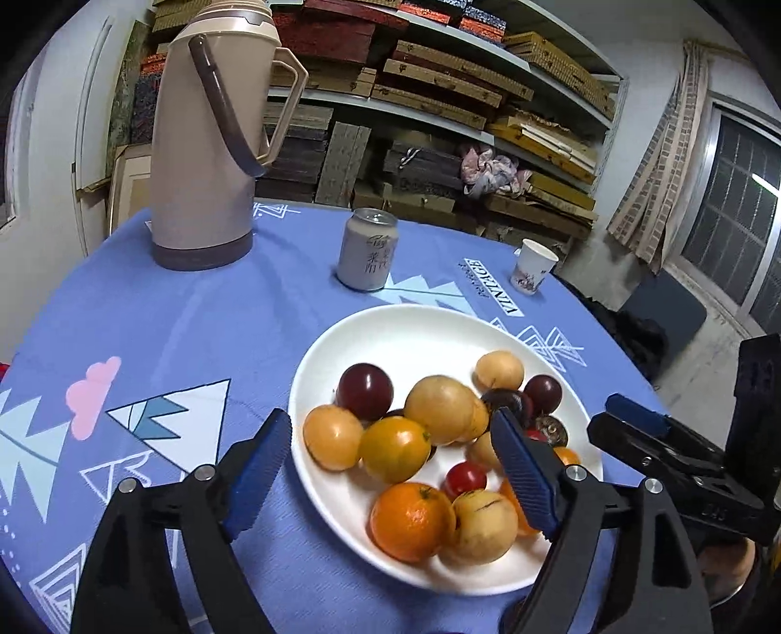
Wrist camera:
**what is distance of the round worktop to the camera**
0.238 m

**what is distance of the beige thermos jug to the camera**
0.224 m

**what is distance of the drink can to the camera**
0.333 m

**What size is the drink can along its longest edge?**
0.102 m

